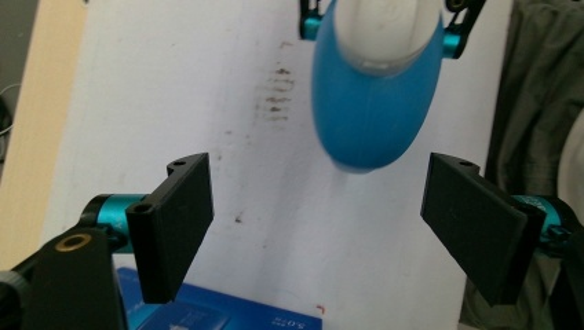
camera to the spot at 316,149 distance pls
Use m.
0.342
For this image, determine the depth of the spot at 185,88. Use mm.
362
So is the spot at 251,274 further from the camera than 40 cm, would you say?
No
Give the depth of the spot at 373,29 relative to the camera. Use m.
0.096
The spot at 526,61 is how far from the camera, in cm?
34.7
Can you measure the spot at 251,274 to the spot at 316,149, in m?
0.161
